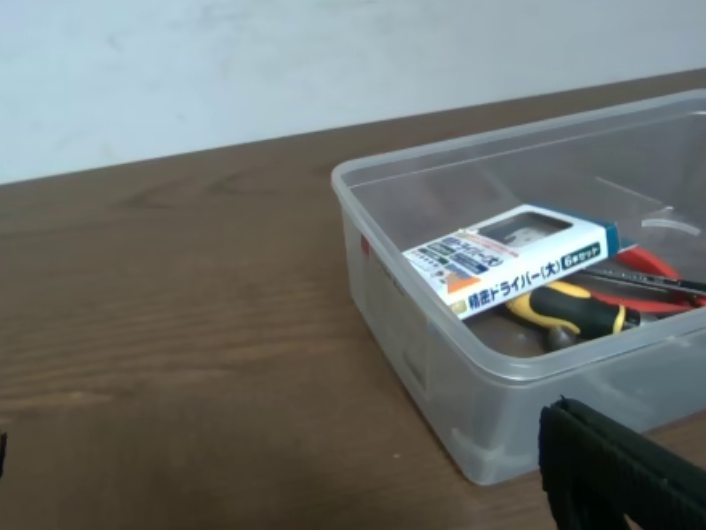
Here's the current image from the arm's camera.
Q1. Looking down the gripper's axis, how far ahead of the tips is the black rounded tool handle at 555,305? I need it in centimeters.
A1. 19.2 cm

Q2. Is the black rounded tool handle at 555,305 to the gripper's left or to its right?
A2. right

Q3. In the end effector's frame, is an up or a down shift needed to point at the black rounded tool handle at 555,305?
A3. down

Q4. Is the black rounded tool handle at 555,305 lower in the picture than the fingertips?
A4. no

